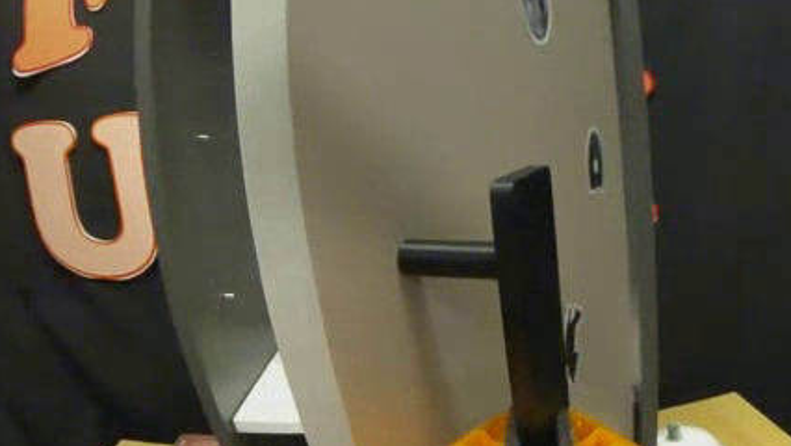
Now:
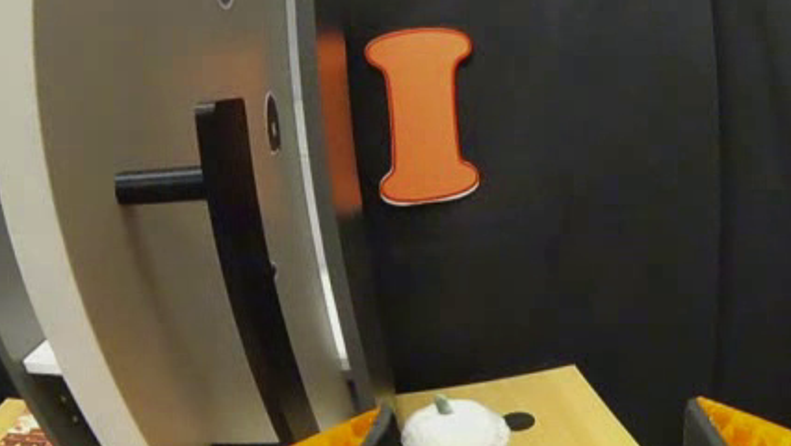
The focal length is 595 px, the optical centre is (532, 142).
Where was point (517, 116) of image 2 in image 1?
[697, 148]
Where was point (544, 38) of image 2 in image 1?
[718, 74]
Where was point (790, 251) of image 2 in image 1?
out of view
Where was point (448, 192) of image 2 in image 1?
hidden
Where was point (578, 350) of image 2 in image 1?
[744, 377]
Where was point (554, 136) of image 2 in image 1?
[733, 169]
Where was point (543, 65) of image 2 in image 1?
[722, 101]
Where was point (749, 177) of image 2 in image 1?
out of view
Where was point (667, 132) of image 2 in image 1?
out of view
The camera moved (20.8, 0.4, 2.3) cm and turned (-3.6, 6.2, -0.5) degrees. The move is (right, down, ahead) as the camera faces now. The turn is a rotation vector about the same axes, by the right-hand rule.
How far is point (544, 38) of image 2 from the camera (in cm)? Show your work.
Match in image 1: (718, 74)
Lens distortion: too large to triangulate
Estimated depth: about 100.9 cm
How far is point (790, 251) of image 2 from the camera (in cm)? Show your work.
Match in image 1: out of view, so can't triangulate
Estimated depth: about 97.7 cm
